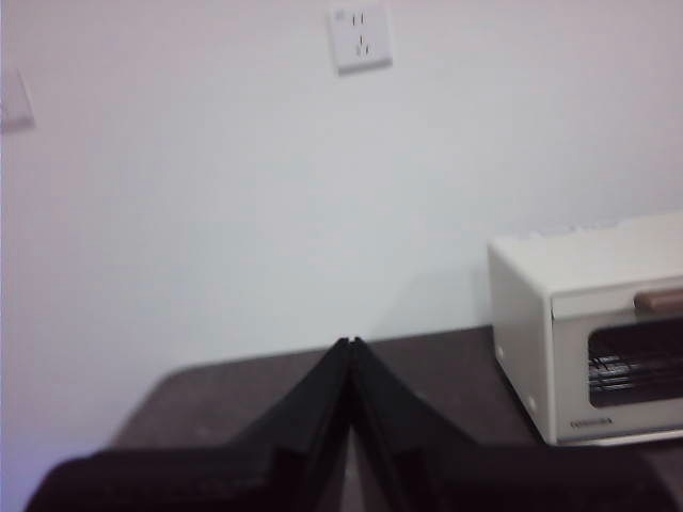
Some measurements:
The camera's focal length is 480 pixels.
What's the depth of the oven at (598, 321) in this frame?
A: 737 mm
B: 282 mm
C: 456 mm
C
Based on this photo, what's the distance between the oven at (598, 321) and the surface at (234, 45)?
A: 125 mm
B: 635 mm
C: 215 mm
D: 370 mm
B
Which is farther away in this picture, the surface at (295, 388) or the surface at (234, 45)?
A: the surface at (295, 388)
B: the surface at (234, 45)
B
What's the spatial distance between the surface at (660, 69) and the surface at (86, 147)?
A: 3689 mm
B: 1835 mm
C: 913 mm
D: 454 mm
C
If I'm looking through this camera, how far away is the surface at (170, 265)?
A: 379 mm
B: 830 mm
B
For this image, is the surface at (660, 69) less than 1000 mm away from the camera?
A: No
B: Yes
B
